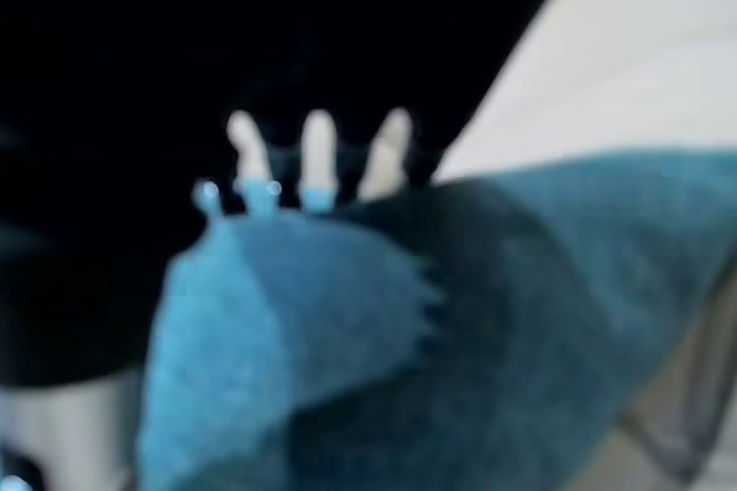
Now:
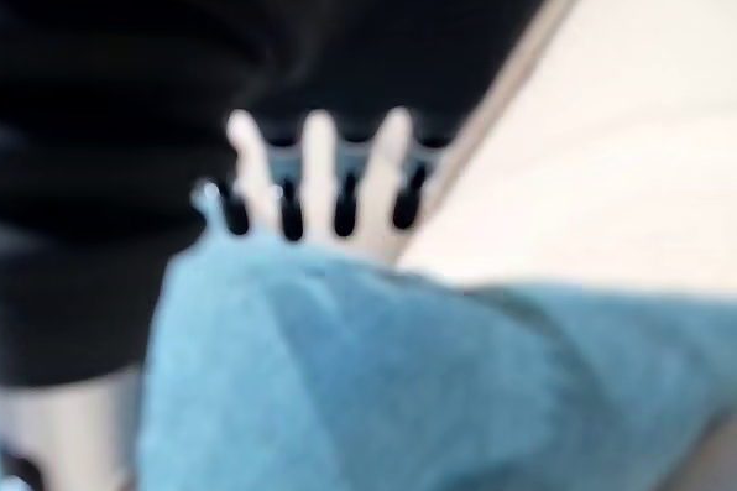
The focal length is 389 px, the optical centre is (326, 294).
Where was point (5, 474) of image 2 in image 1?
on the gripper
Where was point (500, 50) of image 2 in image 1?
on the gripper
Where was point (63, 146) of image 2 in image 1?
on the gripper
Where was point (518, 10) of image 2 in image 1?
on the gripper
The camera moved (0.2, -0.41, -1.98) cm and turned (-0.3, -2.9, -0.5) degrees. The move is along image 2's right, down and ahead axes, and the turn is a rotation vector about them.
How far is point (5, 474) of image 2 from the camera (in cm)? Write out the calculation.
Match in image 1: it moves with the camera, so can't triangulate
Depth by eye ≈ 7.3 cm
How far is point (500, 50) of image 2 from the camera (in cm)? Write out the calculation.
Match in image 1: it moves with the camera, so can't triangulate
Depth by eye ≈ 6.9 cm
